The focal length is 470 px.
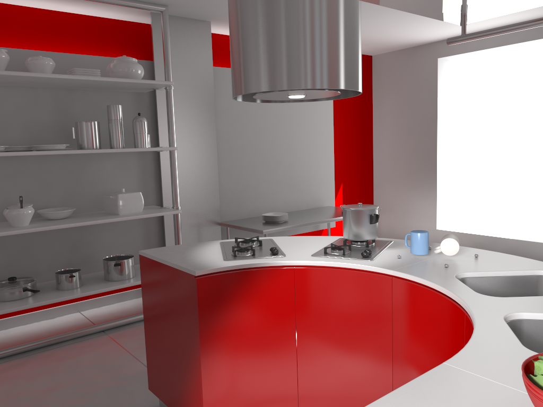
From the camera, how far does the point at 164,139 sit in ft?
13.9

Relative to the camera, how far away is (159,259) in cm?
232

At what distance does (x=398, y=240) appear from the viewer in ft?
8.35

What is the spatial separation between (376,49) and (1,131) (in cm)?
443

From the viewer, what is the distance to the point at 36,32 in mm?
3849

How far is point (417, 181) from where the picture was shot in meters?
6.09

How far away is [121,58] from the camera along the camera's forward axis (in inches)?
143

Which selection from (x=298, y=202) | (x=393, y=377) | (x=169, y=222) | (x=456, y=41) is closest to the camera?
(x=456, y=41)

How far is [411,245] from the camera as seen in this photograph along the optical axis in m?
2.14

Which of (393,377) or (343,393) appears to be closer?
(393,377)

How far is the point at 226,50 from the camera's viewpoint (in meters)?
4.99

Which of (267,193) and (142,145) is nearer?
(142,145)

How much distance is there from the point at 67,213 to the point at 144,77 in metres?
1.41

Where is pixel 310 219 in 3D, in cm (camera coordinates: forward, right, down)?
(463, 38, 16)

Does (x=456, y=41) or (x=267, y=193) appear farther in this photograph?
(x=267, y=193)

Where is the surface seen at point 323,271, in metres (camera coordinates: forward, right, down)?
(2.14, 0.24, 0.31)

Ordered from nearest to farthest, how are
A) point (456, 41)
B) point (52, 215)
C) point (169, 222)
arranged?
point (456, 41)
point (52, 215)
point (169, 222)

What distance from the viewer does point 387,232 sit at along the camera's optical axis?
655 centimetres

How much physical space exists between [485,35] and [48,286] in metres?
3.57

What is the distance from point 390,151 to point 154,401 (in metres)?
4.72

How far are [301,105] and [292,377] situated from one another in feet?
11.9

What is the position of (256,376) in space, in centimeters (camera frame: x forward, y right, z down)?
(222, -7, 82)

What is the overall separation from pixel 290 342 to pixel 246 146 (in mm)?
2954
